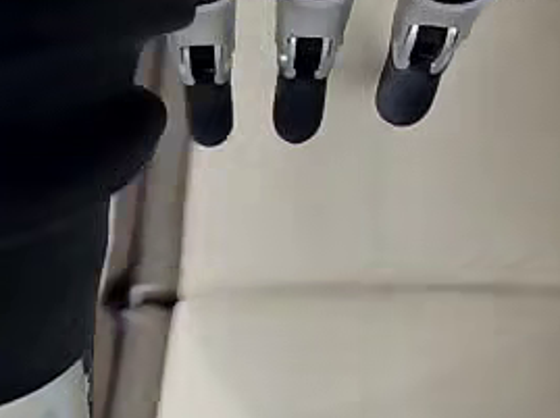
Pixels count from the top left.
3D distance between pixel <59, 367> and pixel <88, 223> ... 1.7 centimeters
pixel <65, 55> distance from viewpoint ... 5.2 centimeters
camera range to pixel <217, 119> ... 19.6 centimeters
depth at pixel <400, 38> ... 16.6 centimeters
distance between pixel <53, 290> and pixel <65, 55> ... 2.2 centimeters
